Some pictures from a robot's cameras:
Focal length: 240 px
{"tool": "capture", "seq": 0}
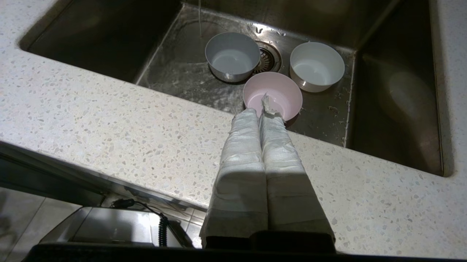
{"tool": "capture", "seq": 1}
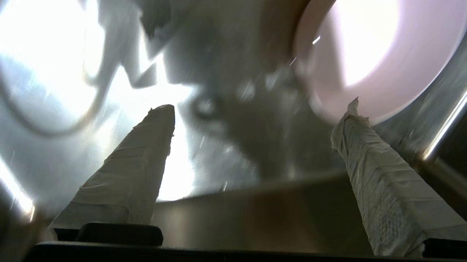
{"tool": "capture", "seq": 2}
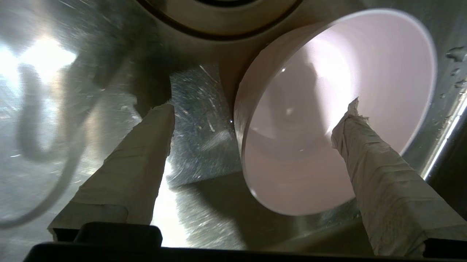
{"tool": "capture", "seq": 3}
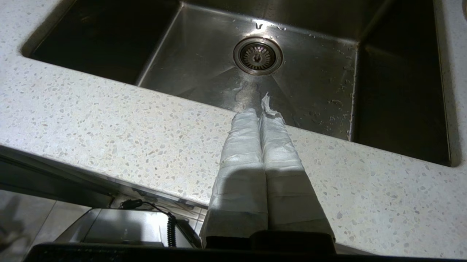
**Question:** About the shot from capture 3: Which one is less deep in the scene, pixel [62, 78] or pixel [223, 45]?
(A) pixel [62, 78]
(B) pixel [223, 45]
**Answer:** (A)

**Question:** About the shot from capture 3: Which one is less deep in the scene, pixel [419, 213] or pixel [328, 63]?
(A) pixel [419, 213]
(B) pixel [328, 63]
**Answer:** (A)

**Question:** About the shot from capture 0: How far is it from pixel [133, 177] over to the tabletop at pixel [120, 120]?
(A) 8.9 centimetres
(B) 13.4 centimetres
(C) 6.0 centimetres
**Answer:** (C)

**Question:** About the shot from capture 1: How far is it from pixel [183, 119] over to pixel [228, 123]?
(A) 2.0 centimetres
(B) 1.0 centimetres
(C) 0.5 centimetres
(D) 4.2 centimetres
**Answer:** (D)

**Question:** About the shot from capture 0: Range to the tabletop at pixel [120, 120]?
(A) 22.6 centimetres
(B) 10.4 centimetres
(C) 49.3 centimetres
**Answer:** (A)

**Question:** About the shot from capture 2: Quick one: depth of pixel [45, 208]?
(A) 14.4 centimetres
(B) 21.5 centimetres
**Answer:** (A)

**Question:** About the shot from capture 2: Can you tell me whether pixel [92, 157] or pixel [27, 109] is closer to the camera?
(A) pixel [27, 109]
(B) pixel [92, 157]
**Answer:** (A)

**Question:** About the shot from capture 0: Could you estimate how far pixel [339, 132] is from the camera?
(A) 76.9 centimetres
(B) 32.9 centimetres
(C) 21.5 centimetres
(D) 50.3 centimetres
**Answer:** (D)

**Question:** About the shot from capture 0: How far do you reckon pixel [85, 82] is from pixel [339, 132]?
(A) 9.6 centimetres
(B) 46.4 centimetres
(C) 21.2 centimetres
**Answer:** (B)

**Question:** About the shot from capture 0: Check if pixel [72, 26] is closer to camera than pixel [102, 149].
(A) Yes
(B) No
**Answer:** (B)

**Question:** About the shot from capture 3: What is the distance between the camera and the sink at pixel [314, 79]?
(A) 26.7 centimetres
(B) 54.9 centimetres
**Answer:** (B)

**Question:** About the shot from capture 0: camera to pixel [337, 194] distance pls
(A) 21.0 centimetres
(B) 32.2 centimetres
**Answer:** (A)

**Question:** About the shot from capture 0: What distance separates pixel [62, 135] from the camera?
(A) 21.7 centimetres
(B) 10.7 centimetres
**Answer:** (A)

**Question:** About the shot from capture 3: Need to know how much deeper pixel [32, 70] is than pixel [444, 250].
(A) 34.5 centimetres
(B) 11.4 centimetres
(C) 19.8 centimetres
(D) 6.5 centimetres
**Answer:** (D)

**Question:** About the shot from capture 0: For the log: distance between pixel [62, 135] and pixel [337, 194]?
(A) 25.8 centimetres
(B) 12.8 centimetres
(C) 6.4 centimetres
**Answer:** (A)

